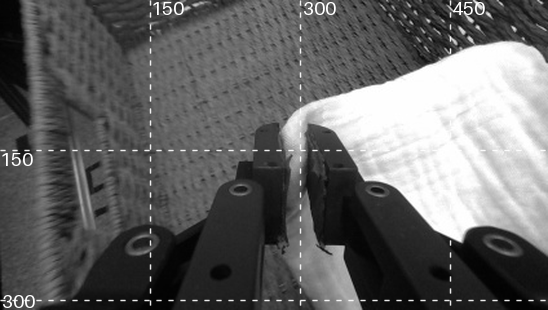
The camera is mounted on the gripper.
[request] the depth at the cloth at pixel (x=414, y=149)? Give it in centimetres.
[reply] 11.7
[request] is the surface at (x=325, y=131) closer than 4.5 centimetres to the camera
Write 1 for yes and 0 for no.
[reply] 0
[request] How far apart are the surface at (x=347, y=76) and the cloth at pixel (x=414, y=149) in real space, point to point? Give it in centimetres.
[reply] 14.8
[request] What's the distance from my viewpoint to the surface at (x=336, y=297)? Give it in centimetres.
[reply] 9.7
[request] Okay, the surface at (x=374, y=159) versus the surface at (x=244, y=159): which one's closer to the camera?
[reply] surface at (x=374, y=159)
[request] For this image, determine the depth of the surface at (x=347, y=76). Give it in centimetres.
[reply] 24.9
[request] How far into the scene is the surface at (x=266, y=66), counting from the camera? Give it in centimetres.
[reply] 26.5
